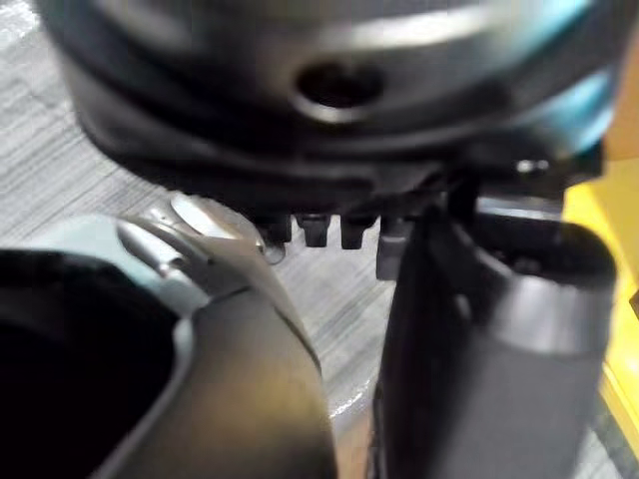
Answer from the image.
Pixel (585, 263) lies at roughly 38 mm from the camera.
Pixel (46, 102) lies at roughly 476 mm from the camera.
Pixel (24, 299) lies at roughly 64 mm from the camera.
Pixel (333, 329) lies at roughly 672 mm from the camera.
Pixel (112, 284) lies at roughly 69 mm from the camera.
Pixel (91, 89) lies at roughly 42 mm from the camera.
